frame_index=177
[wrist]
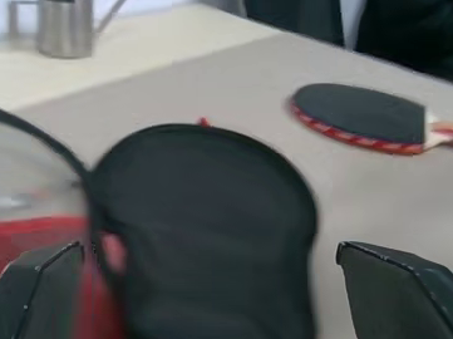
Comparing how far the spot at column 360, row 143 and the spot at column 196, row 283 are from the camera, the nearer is the spot at column 196, row 283.
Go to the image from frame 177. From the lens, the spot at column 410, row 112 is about 63.9 cm away.
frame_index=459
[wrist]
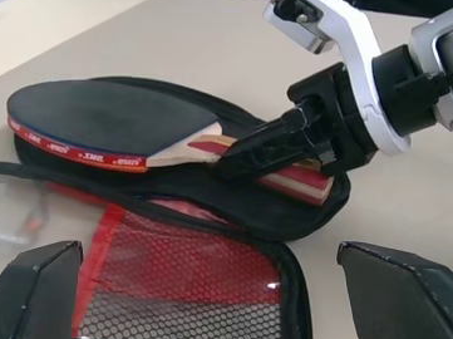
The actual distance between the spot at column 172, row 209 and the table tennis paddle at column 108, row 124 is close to 8.9 cm.
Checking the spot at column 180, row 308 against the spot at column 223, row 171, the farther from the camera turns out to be the spot at column 223, row 171.
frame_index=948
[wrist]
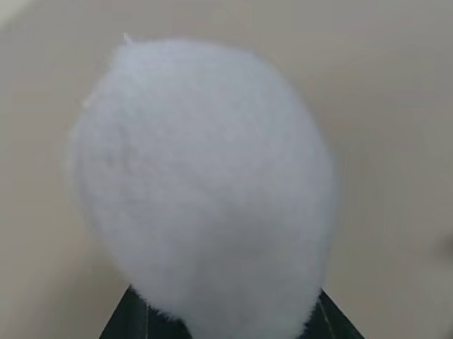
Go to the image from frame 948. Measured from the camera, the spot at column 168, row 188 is 6.0 cm away.
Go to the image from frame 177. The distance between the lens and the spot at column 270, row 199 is 42.1 cm.
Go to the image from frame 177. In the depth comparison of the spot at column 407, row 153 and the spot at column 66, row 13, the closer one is the spot at column 407, row 153.
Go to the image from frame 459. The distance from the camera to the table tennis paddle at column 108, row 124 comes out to 36.8 cm.
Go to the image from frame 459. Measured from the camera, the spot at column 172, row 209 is 32.7 cm away.
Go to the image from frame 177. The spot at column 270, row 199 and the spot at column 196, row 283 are 12.3 cm apart.
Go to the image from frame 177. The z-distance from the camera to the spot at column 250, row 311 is 30.8 cm.
